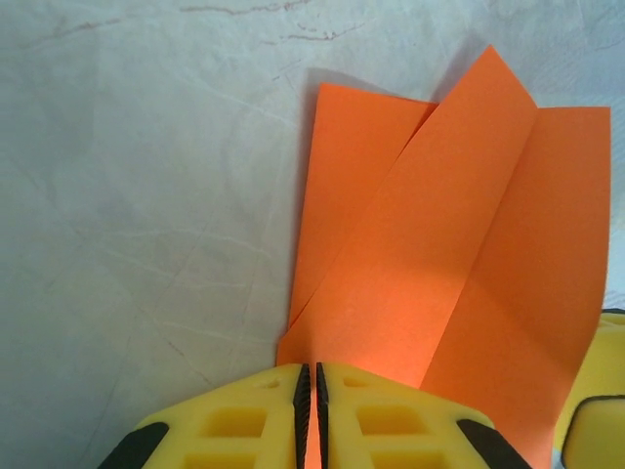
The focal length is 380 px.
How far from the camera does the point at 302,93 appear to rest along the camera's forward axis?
0.235ft

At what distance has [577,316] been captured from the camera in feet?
0.36

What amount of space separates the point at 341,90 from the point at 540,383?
0.329 feet

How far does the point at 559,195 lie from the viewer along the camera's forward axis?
11.6cm

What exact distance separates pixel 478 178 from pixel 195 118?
8.3 cm

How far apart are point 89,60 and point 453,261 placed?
0.339ft

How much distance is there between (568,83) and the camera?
0.14 metres

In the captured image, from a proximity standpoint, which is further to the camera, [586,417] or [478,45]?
[478,45]

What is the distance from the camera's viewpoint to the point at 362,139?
8.2 centimetres

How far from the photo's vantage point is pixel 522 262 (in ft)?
0.39

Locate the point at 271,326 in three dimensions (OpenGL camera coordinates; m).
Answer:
(-0.008, -0.020, -0.083)

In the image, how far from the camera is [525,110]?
114 mm

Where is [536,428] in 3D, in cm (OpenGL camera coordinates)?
(6.6, -5.5, -10.9)

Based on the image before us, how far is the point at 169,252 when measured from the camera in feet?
0.21

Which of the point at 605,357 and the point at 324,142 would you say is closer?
the point at 324,142

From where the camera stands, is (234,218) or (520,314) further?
(520,314)

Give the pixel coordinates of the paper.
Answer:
[449, 254]

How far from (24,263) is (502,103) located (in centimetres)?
11.5
